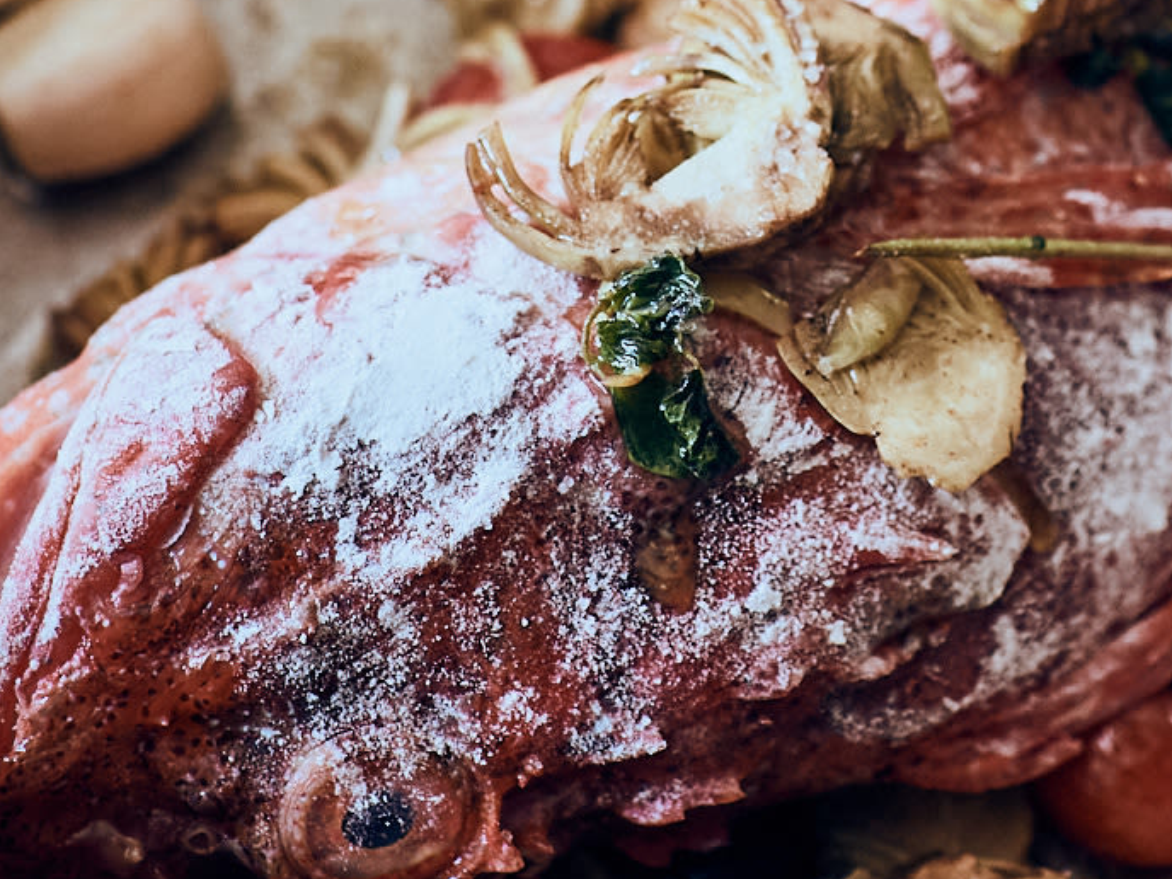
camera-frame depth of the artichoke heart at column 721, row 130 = 51.8 cm.
